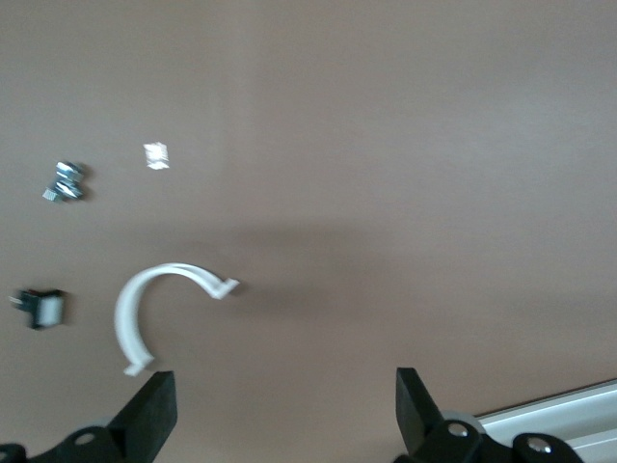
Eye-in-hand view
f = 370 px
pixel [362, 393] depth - 48.1 cm
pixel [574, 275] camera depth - 42.3 cm
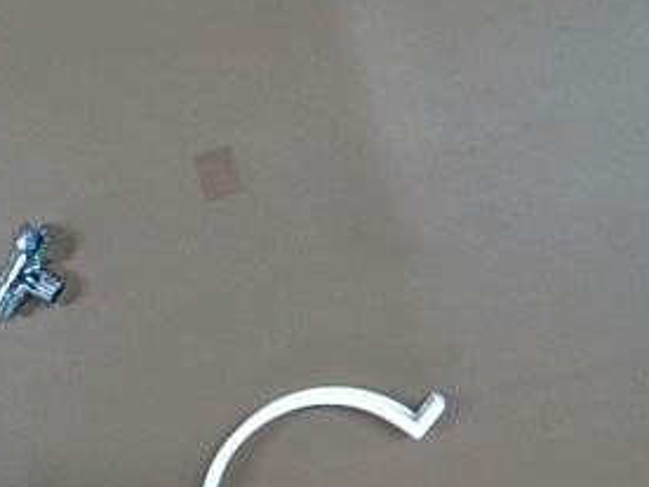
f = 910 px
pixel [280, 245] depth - 56.0 cm
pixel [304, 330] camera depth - 55.7 cm
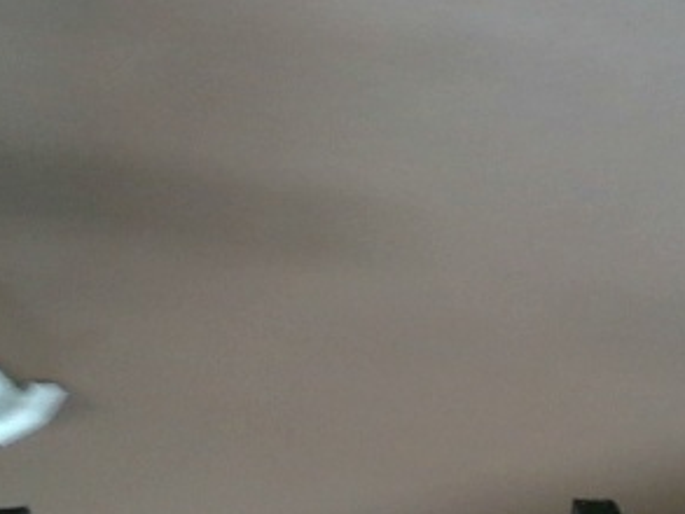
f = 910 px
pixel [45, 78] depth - 36.4 cm
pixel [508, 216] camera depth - 38.8 cm
